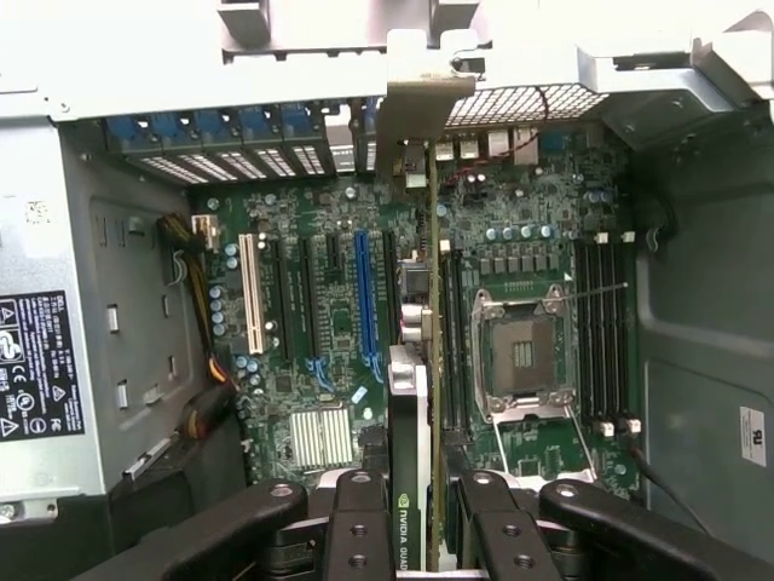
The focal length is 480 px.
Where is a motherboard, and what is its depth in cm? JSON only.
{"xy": [316, 260], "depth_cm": 35.1}
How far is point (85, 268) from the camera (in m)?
0.21
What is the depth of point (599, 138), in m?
0.33
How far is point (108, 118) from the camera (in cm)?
20.0
